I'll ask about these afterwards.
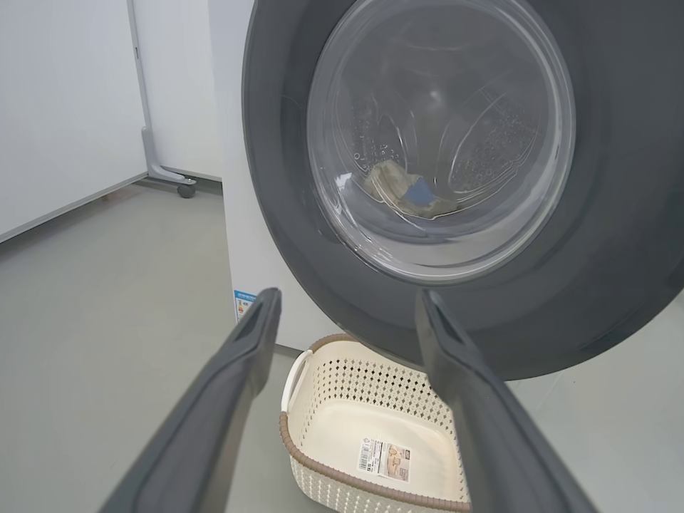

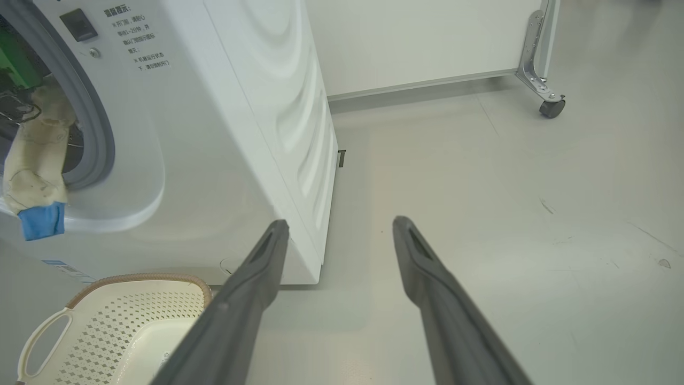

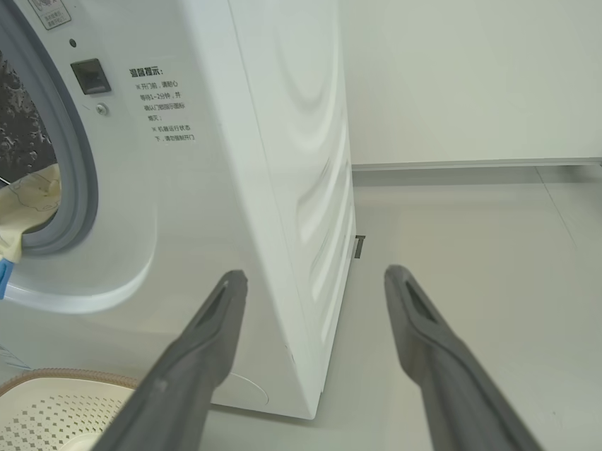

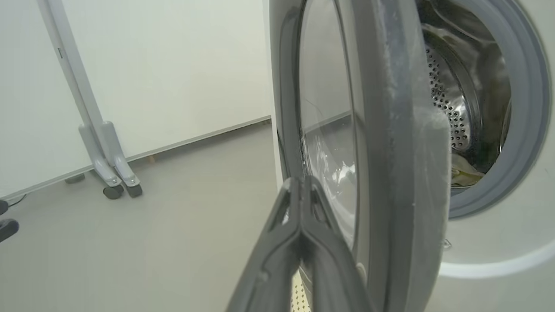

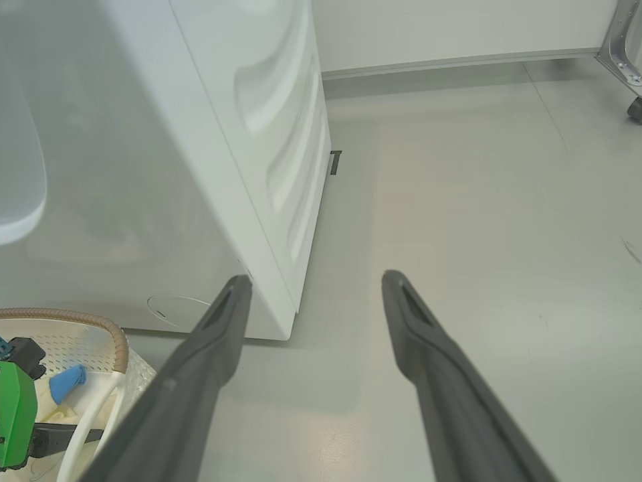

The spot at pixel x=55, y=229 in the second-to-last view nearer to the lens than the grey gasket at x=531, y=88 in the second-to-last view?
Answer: No
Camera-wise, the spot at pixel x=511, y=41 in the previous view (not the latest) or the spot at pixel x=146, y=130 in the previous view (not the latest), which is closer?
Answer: The spot at pixel x=511, y=41 in the previous view (not the latest) is the nearer one.
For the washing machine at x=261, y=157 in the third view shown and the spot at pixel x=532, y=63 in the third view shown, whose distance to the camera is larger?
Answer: That's the spot at pixel x=532, y=63 in the third view shown.
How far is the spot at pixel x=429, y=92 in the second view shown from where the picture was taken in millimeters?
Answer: It's 918 mm away.
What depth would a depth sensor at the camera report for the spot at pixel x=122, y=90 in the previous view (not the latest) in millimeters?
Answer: It's roughly 1028 mm from the lens.
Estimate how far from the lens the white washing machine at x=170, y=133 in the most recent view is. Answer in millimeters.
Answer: About 198 mm from the camera.
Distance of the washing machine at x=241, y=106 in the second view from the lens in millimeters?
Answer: Its depth is about 260 mm.
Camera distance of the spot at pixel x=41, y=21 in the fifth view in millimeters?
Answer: Roughly 153 mm.
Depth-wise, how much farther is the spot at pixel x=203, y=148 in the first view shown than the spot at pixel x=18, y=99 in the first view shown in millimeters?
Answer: The gap is 503 mm.
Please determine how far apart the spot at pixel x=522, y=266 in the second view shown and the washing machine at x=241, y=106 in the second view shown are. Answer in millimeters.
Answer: approx 511 mm
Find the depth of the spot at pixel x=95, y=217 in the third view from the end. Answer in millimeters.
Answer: Estimated at 332 mm.
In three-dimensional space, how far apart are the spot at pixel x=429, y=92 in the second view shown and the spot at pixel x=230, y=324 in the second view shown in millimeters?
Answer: It's about 993 mm.
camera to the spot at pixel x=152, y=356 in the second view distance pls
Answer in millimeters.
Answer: Close to 469 mm.
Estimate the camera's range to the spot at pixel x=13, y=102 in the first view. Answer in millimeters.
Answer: 842 mm, roughly.
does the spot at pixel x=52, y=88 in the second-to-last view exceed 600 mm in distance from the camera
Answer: Yes
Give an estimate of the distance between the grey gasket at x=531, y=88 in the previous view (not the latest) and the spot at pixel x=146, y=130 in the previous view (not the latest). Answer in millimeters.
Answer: 1114 mm
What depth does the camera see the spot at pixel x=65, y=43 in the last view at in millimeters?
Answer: About 160 mm from the camera.
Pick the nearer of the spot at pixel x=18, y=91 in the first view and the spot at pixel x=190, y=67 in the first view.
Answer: The spot at pixel x=18, y=91 in the first view is in front.
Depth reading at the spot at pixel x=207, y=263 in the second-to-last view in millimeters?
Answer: About 796 mm from the camera.
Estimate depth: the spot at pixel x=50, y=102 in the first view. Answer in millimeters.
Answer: The depth is 938 mm.
